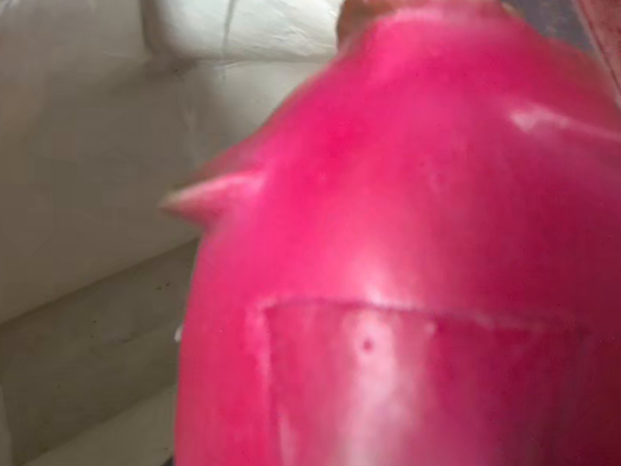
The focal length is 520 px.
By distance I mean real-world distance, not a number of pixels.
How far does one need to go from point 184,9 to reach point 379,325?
257 millimetres

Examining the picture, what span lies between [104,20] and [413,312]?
0.263m

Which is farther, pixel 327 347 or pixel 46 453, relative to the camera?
pixel 46 453

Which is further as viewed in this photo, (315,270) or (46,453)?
(46,453)

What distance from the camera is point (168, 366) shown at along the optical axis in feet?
1.284

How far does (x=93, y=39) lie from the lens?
0.919 feet

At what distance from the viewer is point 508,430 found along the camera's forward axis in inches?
2.28

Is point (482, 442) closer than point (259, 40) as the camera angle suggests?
Yes

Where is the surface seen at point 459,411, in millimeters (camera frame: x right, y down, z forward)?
(16, 18, 58)

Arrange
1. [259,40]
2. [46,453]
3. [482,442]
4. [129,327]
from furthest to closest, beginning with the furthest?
[129,327]
[46,453]
[259,40]
[482,442]

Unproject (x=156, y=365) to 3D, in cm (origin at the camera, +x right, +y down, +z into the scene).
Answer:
(-9.1, 7.5, 39.0)

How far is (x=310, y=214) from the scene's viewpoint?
0.224ft

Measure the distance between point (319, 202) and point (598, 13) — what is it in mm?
630

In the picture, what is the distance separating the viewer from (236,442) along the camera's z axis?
0.234 feet

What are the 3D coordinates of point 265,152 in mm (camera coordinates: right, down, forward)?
(-6, -11, 78)

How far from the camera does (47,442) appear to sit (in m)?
0.368

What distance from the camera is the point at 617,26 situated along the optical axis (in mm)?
521

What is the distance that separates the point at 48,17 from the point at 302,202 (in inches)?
9.09

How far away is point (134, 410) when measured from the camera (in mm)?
377

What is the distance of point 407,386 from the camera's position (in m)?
0.059

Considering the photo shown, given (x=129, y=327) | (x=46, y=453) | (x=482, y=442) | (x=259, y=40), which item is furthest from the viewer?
(x=129, y=327)

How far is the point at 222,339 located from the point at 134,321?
0.335 meters

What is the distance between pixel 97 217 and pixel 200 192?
0.302 m
